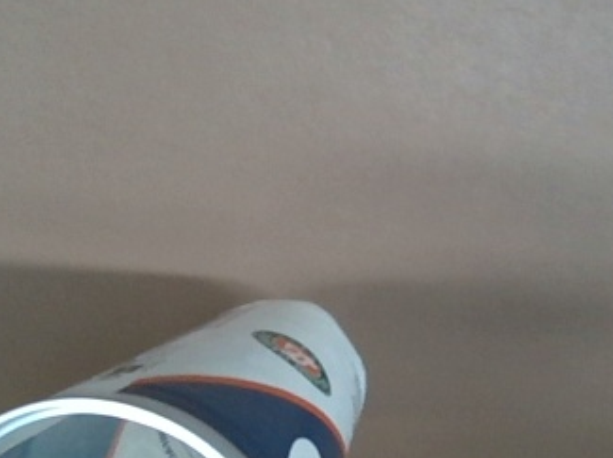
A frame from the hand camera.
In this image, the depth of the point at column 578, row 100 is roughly 39.5 centimetres.
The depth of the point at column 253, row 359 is 20.4 centimetres.
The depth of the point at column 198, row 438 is 15.3 centimetres.
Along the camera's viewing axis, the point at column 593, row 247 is 41.5 centimetres out.
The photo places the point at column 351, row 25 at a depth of 36.1 centimetres.
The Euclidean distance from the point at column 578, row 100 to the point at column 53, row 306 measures 29.2 centimetres.
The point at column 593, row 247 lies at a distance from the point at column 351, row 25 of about 18.8 centimetres.
